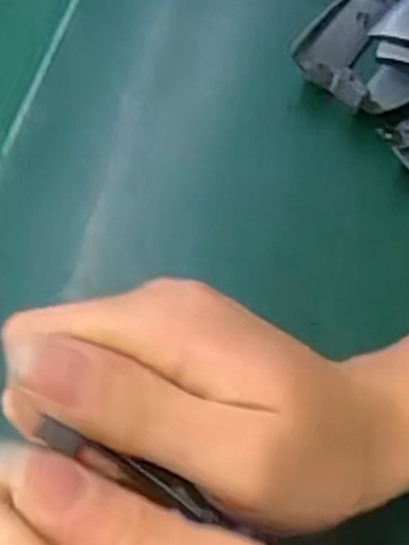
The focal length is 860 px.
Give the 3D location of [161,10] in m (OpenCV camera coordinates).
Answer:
(-0.022, -0.133, 0.455)

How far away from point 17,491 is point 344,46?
30.8 centimetres

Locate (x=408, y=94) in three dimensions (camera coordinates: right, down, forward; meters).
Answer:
(0.098, -0.084, 0.422)

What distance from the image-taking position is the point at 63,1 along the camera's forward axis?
1.640ft

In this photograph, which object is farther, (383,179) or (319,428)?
(383,179)

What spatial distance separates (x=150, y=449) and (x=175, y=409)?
0.01 m

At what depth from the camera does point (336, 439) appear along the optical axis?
22.3cm

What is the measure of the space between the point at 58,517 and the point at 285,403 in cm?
6.3

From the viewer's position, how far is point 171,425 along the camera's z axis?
8.17 inches

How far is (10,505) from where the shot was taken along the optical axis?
7.25 inches

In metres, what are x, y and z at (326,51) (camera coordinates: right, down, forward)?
(0.057, -0.103, 0.417)

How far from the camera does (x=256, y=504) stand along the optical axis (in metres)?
0.21

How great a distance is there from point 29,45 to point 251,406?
0.33m

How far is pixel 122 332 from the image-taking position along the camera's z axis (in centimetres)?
21.4

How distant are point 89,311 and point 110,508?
0.05m

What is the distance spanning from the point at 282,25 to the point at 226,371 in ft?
0.93

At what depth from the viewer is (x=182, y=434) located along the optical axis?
20.8 centimetres

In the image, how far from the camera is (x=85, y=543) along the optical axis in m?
0.18

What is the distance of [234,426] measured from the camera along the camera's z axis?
0.21m
